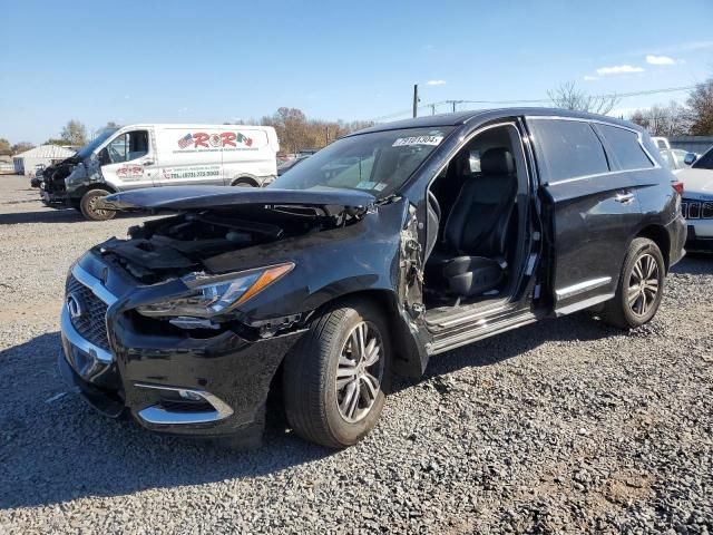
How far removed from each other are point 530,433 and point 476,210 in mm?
1990

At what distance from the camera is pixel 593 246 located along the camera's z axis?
13.7 ft

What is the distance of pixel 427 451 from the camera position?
293 centimetres

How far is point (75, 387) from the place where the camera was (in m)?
3.04

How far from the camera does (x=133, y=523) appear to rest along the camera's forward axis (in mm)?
2416

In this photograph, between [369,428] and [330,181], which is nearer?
[369,428]

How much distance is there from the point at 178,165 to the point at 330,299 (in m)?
13.0

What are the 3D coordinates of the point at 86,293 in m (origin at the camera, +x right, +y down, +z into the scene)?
(-1.49, 0.14, 3.03)

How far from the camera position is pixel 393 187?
339 centimetres

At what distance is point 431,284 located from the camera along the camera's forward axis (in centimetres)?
408

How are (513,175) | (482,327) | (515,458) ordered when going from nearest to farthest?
(515,458), (482,327), (513,175)

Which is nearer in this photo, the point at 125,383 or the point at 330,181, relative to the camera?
the point at 125,383

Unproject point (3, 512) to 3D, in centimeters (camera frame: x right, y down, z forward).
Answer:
(-159, 111, 249)

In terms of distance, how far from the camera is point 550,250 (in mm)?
3918

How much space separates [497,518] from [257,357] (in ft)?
4.20

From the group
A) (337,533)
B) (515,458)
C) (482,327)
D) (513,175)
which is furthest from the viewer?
(513,175)

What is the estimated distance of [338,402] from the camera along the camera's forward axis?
2836mm

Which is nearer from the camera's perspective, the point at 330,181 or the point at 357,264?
the point at 357,264

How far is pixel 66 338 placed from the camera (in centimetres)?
310

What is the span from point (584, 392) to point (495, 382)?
22.3 inches

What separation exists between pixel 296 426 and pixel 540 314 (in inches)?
80.5

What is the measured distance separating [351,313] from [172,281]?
2.93 feet

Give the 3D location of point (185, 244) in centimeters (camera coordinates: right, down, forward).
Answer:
(-98, -13, 317)
